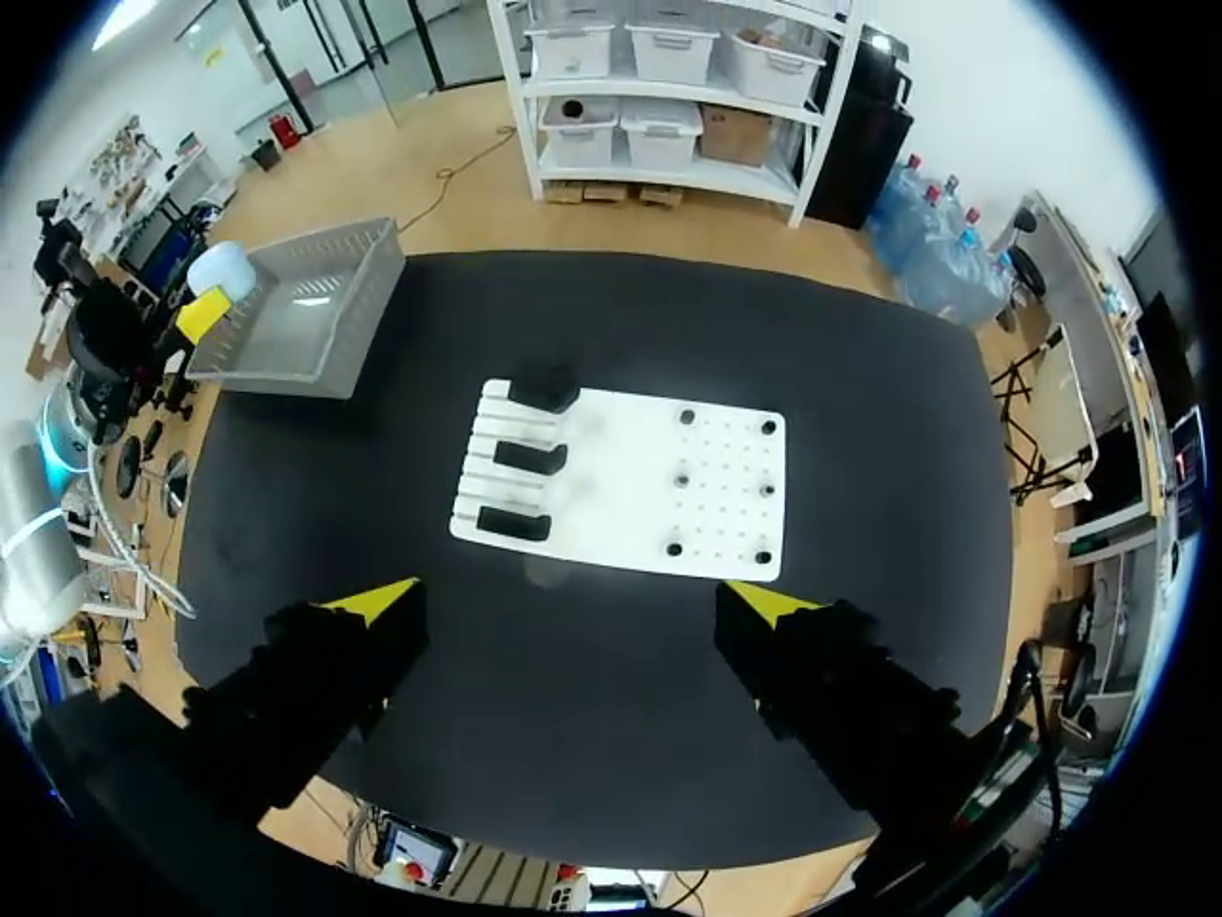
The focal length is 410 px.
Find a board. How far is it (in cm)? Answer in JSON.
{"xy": [631, 526], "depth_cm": 33.7}
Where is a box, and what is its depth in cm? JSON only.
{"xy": [308, 308], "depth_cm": 47.3}
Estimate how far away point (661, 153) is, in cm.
124.6
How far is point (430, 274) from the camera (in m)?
0.459
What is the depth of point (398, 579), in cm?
33.9
